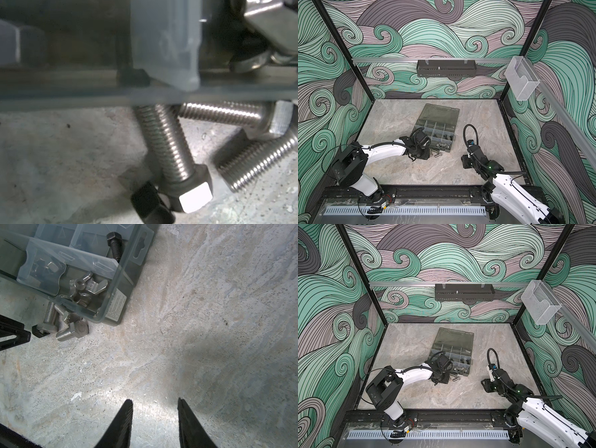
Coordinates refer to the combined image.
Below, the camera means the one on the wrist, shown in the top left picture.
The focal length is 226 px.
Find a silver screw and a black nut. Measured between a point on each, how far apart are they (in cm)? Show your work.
Silver screw: at (169, 149), depth ≈ 9.7 cm
Black nut: at (152, 209), depth ≈ 9.8 cm
Gap across the image ≈ 2.5 cm
Depth gap = 9.8 - 9.7 = 0.1 cm
Distance = √(gap across the image² + depth gap²) = √(2.5² + 0.1²) = 2.5 cm
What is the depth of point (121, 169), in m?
0.110
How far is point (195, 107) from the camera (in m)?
0.097
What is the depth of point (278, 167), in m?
0.136
